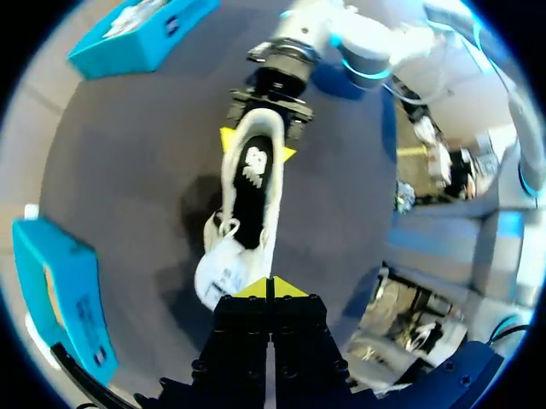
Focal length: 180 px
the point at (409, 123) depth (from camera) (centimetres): 146.0
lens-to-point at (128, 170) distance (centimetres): 25.3
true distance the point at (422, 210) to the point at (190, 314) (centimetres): 88.1
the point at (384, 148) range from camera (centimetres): 37.7
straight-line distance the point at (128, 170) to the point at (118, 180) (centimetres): 3.0
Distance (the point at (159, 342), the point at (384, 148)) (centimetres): 70.9
